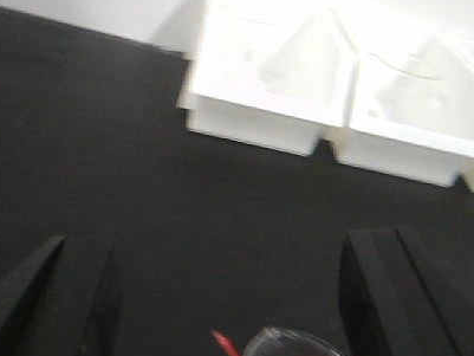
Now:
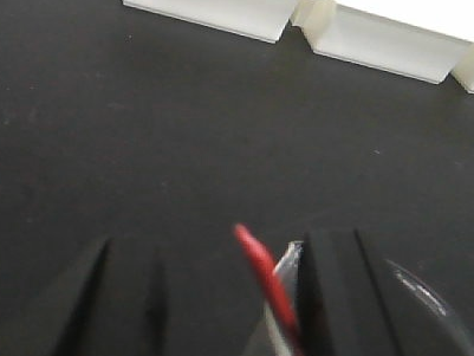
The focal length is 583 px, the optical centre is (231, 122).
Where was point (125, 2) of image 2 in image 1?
[191, 129]
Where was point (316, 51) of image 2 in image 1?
[340, 162]
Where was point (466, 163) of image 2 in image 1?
[455, 260]
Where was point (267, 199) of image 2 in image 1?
[283, 288]
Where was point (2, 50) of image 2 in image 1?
[107, 175]
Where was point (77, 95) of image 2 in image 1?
[155, 208]
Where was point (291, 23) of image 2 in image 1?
[323, 137]
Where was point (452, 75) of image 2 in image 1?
[462, 177]
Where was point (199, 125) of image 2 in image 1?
[239, 230]
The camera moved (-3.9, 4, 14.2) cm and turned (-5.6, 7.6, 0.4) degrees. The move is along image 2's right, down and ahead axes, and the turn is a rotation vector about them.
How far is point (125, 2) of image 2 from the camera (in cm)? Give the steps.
Same point in image 1: (191, 129)
Lens distortion: small
With the camera's turn undone = (191, 129) rotated by (5.6, -7.6, -0.4) degrees = (112, 72)
Shift in y = 72 - 2 = 70 px
Pixels from centre = 72 - 122 = -50 px
Depth = (focal length · move down - pixels from centre · move ahead) / shift = (583 · 4 - (-50) · 14.2) / 70 = (2332 - (-710)) / 70 = 3042 / 70 = 43.5 cm
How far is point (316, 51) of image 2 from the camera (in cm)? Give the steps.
Same point in image 1: (340, 162)
Lens distortion: small
With the camera's turn undone = (340, 162) rotated by (5.6, -7.6, -0.4) degrees = (261, 104)
Shift in x = 261 - 316 = -55 px
Pixels from centre = 261 - 231 = 30 px
Depth = (focal length · move right - pixels from centre · move ahead) / shift = (583 · (-3.9) - 30 · 14.2) / (-55) = (-2273.7 - 426) / (-55) = -2699.7 / (-55) = 49.1 cm
